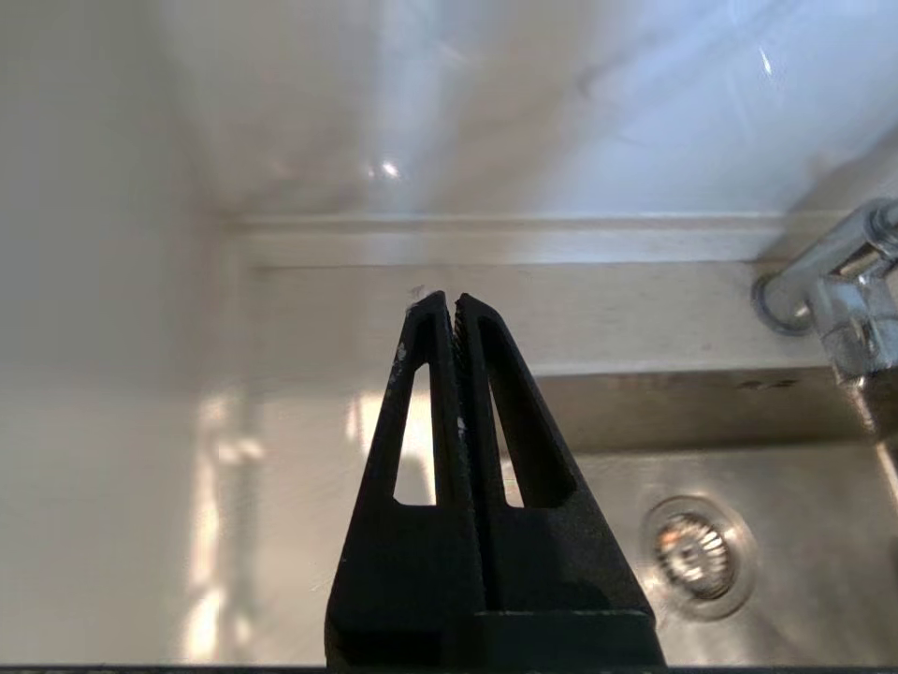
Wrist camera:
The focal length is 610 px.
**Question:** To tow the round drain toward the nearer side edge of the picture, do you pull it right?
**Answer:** yes

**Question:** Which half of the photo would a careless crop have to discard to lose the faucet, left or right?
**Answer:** right

